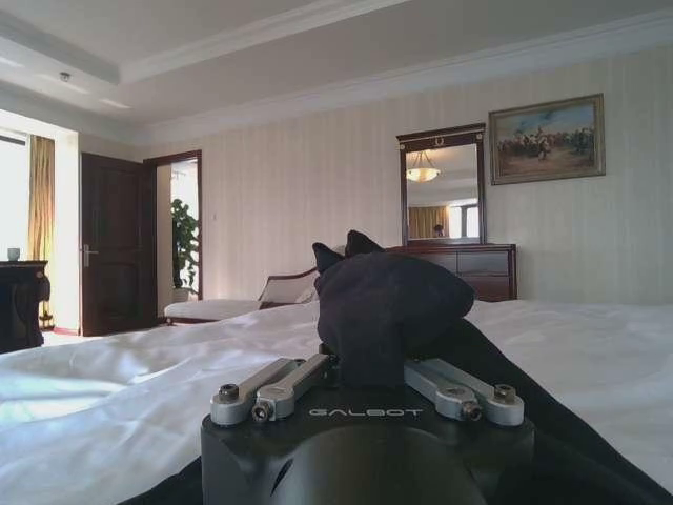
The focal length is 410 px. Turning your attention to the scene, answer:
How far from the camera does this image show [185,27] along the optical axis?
314.5cm

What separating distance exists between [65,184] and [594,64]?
512.1cm

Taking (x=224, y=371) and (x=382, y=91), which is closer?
(x=224, y=371)

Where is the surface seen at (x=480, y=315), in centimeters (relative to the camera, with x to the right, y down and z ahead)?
(38.4, 15.6, 107.3)

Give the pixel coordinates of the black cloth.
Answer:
(383,300)

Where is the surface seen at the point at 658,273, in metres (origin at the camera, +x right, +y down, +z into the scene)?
(2.325, 0.127, 2.915)

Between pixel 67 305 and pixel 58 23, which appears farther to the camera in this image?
pixel 67 305

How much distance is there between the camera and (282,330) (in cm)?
86.1

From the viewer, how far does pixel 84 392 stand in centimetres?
46.5

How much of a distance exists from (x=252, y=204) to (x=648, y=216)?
346.2 centimetres

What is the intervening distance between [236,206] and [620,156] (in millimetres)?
3520

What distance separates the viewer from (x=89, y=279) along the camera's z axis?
441.9 centimetres

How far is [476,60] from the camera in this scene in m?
3.455

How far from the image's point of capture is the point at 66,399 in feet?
1.474

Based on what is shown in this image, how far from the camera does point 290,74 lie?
3.727 m

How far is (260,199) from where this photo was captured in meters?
4.375

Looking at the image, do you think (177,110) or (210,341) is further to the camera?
(177,110)

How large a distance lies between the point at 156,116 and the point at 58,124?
0.972 m
